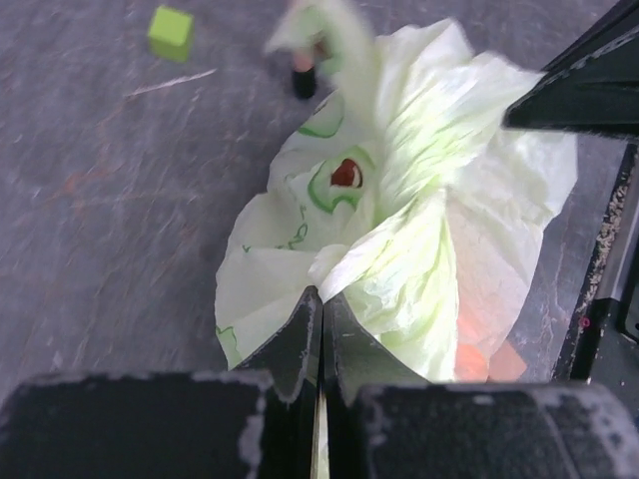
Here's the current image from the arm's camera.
**Along the viewing direction, how far away is the surface at (306,306) (cm)? Roughly is fine. Don't use digits.**
twelve centimetres

**Verify: the surface at (79,53) has smaller depth from the camera than the surface at (516,179).**
no

**dist the surface at (306,306) to the surface at (79,53) (cm)? Roughly is fine. Don't use digits.**
thirty centimetres

